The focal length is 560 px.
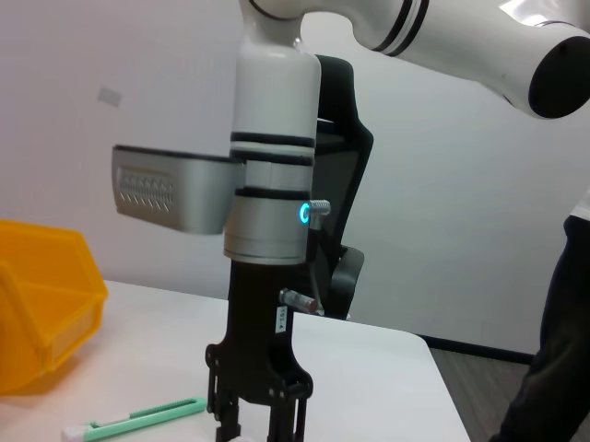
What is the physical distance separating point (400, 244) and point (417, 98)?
0.682 m

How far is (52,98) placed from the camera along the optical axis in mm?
770

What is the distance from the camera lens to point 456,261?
270.3cm

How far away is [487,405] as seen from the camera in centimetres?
235.9

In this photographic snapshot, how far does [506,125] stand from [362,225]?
78.6cm

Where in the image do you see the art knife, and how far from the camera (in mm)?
(138, 417), 452 mm

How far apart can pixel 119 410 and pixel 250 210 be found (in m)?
0.240

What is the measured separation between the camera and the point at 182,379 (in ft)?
1.781

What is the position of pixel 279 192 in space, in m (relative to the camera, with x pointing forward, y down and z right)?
(0.347, -0.019, -0.006)

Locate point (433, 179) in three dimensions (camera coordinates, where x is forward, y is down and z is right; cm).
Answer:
(260.3, -20.4, 67.1)

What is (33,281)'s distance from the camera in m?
0.568

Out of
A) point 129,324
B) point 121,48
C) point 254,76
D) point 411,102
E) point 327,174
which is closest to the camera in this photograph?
point 254,76

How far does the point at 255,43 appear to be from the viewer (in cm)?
35.5

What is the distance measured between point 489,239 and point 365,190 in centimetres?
64.9

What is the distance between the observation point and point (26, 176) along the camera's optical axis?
2.589 feet

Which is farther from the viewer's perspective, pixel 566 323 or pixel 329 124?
pixel 329 124

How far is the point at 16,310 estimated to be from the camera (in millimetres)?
441

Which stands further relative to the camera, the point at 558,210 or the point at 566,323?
the point at 558,210
